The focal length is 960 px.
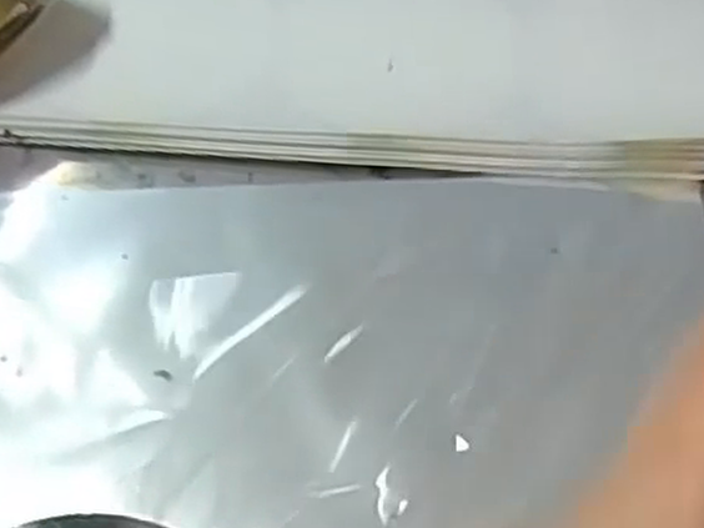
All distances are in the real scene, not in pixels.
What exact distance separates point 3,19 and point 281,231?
207 mm

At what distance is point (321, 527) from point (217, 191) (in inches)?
7.96

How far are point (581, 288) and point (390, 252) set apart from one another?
4.41 inches

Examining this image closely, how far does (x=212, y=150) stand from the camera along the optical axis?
601 millimetres

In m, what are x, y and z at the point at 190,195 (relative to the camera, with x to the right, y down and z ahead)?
(-0.092, -0.040, 0.581)

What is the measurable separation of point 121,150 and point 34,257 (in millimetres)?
83

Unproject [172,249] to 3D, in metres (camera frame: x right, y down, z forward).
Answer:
(-0.099, -0.009, 0.563)

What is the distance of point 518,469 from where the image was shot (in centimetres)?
52.4

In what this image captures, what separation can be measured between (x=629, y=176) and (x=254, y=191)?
0.226 m

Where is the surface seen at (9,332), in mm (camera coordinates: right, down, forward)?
(-187, 38, 564)

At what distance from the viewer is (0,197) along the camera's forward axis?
0.593 meters

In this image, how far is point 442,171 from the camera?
0.579 meters

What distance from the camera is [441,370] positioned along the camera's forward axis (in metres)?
0.539

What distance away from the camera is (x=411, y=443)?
533mm

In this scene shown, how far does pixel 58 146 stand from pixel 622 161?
0.341 meters

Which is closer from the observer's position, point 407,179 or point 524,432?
point 524,432

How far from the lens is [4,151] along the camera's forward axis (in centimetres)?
62.0

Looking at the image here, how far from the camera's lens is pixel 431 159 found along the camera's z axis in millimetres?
576

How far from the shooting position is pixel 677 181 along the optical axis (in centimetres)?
56.6
